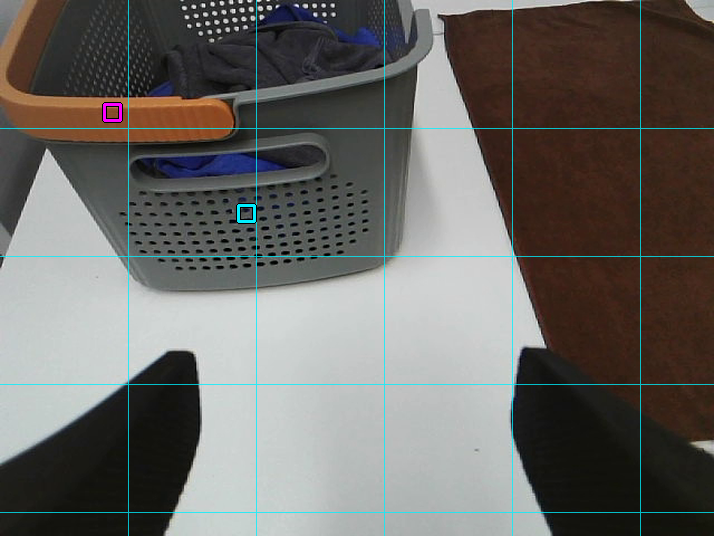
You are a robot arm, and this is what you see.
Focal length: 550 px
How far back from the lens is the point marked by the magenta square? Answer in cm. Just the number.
30.3
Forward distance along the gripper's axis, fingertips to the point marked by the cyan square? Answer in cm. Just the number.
25.9
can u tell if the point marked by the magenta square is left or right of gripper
left
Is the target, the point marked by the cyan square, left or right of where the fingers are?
left
